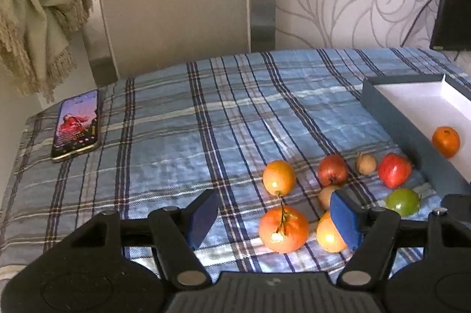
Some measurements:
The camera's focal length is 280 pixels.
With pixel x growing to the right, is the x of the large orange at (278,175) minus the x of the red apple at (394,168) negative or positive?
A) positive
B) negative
B
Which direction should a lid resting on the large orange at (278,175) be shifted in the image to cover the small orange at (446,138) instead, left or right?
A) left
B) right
B
